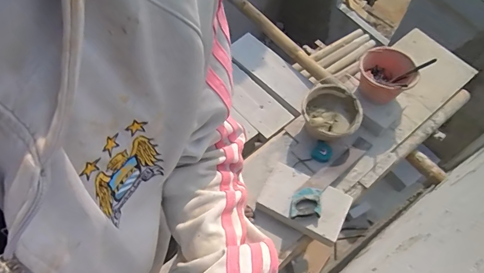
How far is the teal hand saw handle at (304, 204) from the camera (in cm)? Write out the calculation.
Endpoints: (290, 204), (321, 204)
Real size: about 11.9 cm
Apparent size = 321 - 290 = 31 px
Focal length: about 360 px
Depth = focal length * real size / apparent size = 360 * 11.9 / 31 = 138.2 cm
